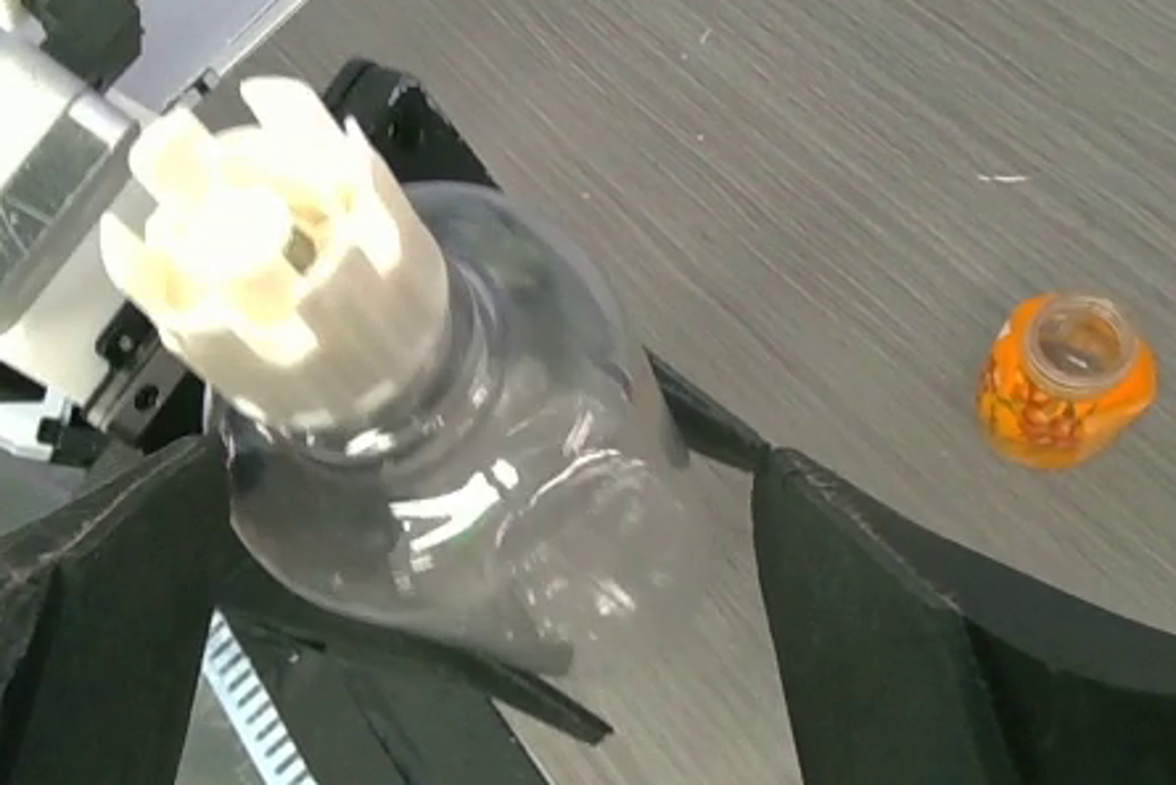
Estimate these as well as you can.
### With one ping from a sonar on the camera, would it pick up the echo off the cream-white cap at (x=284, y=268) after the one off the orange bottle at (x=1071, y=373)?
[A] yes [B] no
[B] no

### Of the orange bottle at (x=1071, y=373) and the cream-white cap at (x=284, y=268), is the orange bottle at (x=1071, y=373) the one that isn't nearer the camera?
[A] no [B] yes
[B] yes

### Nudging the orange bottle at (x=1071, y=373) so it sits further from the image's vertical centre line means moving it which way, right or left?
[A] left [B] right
[B] right

